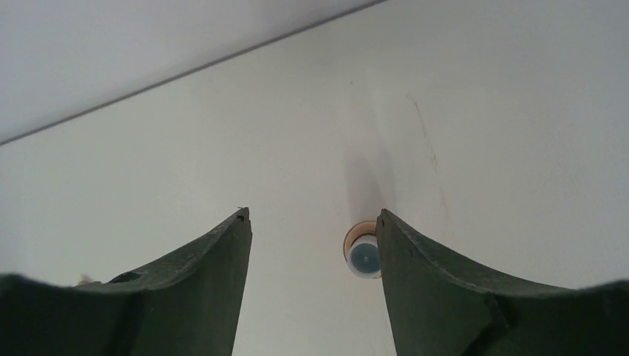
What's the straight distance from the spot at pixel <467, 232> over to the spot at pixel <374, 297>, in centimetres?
8.5 cm
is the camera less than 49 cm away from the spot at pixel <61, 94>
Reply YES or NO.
YES
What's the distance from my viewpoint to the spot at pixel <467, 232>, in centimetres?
23.6 cm
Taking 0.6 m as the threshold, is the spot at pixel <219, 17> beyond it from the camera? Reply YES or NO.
NO
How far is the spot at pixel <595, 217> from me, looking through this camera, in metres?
0.217 m
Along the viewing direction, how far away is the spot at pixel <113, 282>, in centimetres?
7.0 cm
